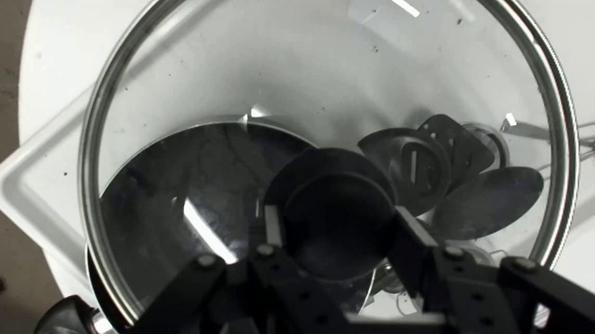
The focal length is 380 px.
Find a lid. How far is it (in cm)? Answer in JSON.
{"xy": [244, 82], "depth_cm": 38.8}
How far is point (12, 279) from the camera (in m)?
1.209
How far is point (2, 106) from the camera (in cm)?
106.5
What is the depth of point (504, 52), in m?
0.389
